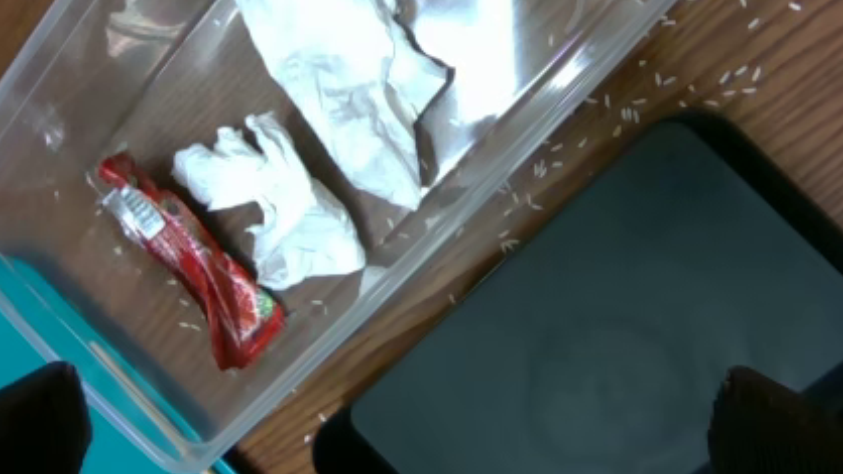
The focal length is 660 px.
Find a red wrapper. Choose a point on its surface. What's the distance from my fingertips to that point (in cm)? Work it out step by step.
Where the fingertips would meet: at (394, 400), depth ≈ 9.5 cm
Red wrapper: at (162, 224), depth ≈ 36.6 cm
Ahead = object depth - fingertip depth = 36.6 - 9.5 = 27.1 cm
Right of the fingertips ≈ -13.0 cm
Down from the fingertips ≈ 0.1 cm
Distance = √(ahead² + right² + down²) = √(27.1² + (-13.0)² + 0.1²) = 30.1 cm
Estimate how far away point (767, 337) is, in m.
0.323
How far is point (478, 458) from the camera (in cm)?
36.5
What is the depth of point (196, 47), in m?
0.369
